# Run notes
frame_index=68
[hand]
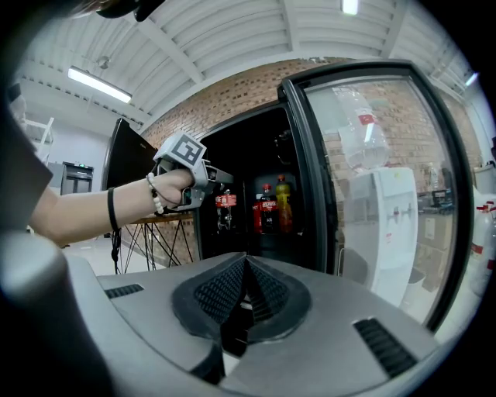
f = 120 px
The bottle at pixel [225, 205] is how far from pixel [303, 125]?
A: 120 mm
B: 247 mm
B: 247 mm
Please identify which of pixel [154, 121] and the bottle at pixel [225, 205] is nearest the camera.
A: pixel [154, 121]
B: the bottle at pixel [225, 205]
B: the bottle at pixel [225, 205]
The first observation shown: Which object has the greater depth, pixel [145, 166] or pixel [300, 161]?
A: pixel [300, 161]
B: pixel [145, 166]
B: pixel [145, 166]
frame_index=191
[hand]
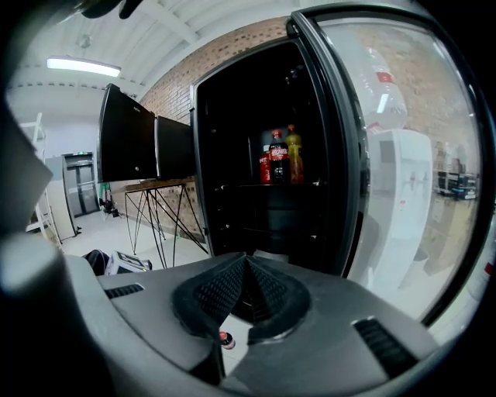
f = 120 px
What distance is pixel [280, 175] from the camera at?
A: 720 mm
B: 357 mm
B: 357 mm
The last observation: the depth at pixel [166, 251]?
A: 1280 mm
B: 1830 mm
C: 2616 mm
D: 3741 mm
A: 1280 mm
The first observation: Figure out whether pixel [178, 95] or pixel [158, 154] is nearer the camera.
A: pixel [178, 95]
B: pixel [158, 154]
B: pixel [158, 154]
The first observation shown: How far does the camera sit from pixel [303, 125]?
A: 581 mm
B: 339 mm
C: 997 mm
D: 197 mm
D: 197 mm
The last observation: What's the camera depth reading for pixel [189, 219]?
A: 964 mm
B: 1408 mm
B: 1408 mm
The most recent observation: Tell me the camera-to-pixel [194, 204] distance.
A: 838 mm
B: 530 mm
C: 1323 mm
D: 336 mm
C: 1323 mm
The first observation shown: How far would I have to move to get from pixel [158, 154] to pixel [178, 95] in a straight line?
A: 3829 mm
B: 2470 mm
B: 2470 mm
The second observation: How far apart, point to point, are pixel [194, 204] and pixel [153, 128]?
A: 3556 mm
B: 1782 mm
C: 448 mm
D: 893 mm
D: 893 mm
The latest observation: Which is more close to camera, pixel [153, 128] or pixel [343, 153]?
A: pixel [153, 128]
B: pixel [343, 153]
B: pixel [343, 153]
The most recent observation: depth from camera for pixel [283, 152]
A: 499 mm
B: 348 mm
B: 348 mm
